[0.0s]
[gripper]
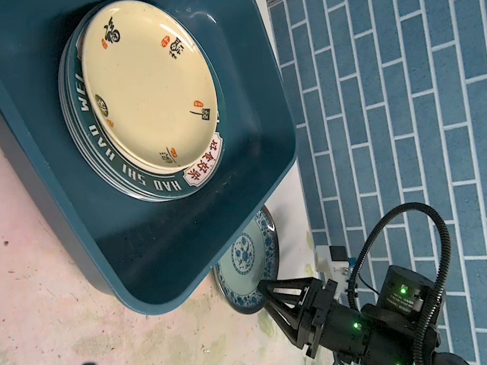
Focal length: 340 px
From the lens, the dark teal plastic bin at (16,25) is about 26 cm away.
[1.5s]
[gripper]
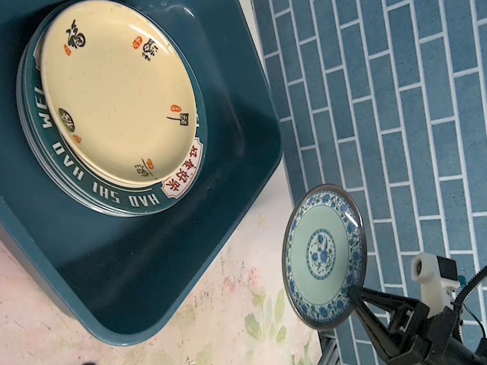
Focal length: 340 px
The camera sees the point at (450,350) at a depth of 32 cm.
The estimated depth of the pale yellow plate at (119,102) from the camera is 31 cm.
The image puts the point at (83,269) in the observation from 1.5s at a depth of 30 cm.
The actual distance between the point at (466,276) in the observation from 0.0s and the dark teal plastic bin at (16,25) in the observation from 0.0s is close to 70 cm.
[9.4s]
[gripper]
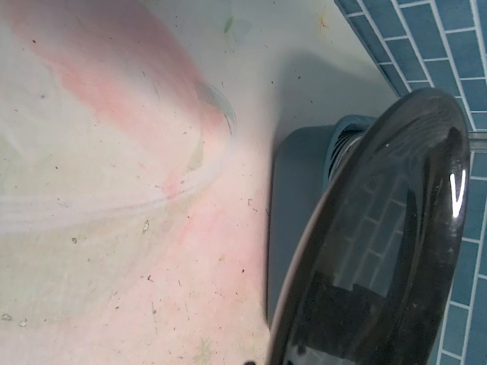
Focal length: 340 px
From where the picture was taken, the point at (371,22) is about 45 cm away.
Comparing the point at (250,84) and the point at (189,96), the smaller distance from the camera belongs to the point at (189,96).
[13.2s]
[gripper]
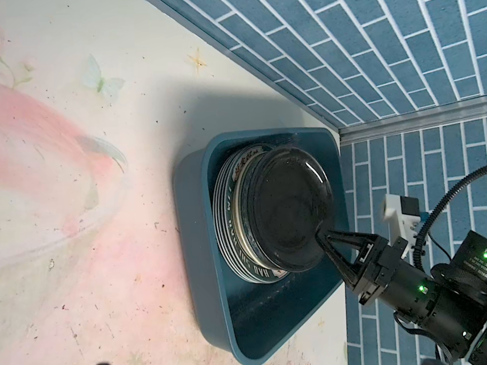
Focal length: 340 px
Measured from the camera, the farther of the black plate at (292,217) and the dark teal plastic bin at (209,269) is the black plate.
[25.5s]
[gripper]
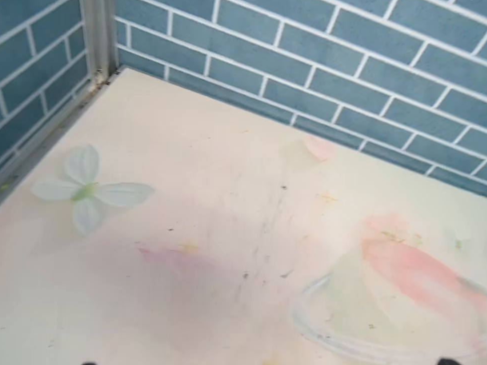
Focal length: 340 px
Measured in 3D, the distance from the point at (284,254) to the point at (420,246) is 19 cm.
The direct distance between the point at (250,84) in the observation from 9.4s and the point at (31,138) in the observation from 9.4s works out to 18 cm.
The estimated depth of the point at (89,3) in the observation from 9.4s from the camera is 20 cm.
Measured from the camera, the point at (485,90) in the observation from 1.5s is 50 cm away.
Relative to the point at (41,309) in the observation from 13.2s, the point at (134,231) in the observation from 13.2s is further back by 7 cm.
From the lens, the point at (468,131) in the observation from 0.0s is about 54 cm away.
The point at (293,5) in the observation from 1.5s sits 64 cm from the camera.
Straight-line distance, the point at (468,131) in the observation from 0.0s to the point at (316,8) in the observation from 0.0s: 35 cm.
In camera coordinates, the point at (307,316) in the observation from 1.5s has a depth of 41 cm.
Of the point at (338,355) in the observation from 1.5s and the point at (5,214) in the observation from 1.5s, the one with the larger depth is the point at (338,355) in the observation from 1.5s.
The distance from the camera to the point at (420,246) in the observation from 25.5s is 43 cm.
